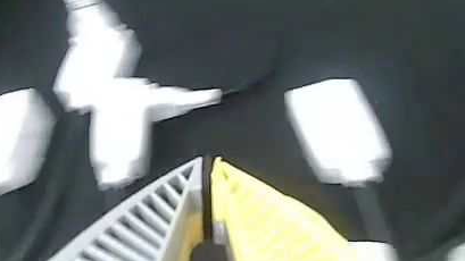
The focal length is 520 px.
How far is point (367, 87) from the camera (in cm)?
28.8
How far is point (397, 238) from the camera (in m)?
0.23
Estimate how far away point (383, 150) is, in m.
0.26
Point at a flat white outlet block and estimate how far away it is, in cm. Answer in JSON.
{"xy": [338, 128], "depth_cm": 24.7}
